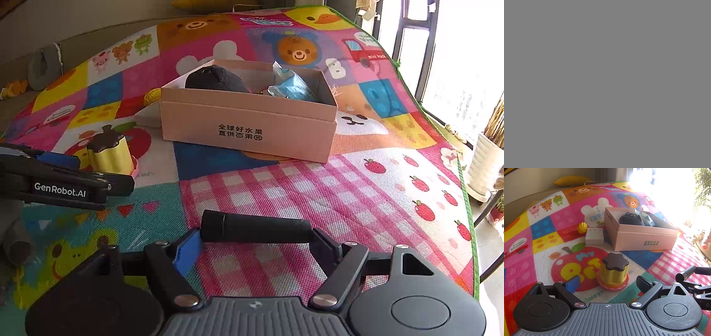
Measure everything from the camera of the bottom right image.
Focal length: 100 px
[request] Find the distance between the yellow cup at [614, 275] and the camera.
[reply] 136 mm.
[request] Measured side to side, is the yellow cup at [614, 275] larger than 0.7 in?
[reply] Yep.
